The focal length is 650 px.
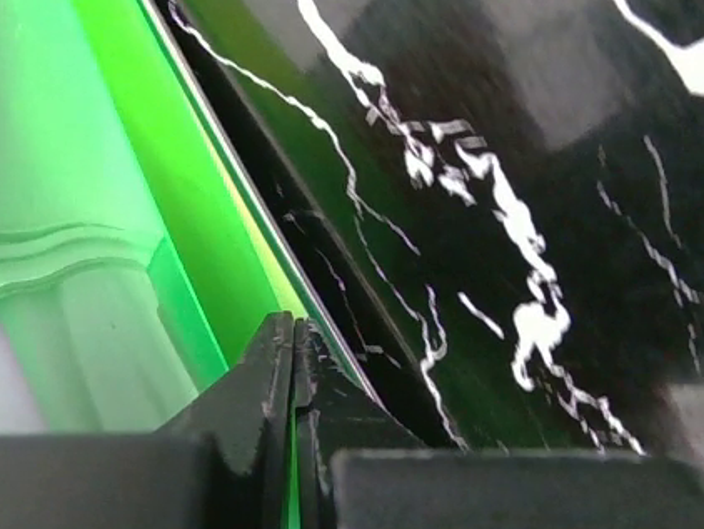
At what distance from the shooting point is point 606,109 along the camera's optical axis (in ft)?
0.33

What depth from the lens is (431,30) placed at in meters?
0.12

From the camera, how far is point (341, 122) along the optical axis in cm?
14.1

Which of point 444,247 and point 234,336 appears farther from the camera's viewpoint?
point 234,336

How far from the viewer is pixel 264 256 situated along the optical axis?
0.16 m

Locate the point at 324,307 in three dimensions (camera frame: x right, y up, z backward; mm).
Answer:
(-7, -11, -164)

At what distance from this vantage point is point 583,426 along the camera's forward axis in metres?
0.13

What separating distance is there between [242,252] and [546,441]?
0.08 meters

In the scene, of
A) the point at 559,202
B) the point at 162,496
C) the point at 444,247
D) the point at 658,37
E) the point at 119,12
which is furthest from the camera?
the point at 119,12

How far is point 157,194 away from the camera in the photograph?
183 millimetres

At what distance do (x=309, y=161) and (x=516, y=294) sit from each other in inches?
2.24

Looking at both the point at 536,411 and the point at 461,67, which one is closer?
the point at 461,67

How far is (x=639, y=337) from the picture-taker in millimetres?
116

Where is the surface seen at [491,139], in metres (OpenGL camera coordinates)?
(0.025, 0.023, -0.118)

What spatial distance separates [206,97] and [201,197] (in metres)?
0.03

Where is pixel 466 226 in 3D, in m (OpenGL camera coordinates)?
(0.022, 0.008, -0.131)

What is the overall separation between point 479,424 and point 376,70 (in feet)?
0.27

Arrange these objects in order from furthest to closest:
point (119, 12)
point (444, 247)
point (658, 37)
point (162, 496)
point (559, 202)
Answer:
1. point (119, 12)
2. point (444, 247)
3. point (559, 202)
4. point (658, 37)
5. point (162, 496)

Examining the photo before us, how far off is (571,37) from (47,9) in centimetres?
15.9

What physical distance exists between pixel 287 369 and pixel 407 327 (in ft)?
0.18

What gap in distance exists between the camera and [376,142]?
0.14m

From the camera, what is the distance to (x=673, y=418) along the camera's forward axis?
11.9cm

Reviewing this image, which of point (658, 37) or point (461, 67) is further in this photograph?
point (461, 67)
